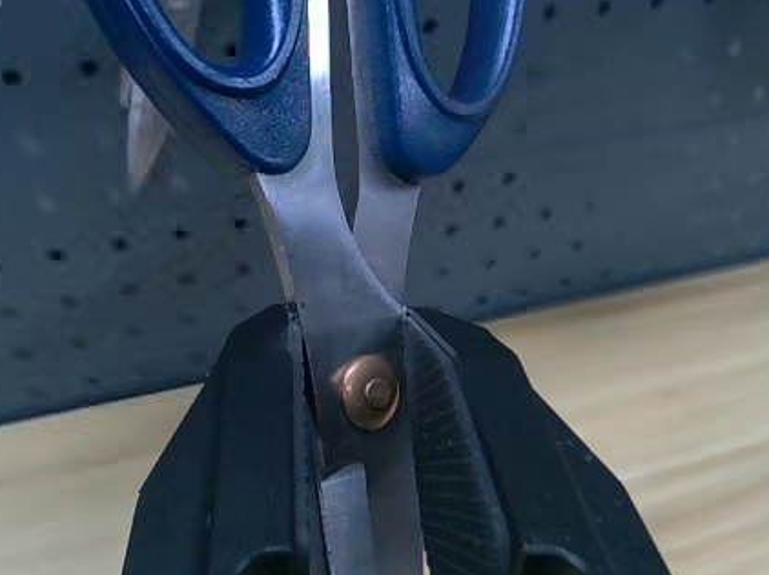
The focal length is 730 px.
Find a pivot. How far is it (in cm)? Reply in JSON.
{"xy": [367, 388], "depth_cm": 9.6}
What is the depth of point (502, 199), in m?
0.323
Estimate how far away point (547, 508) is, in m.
0.063
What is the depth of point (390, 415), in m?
0.098
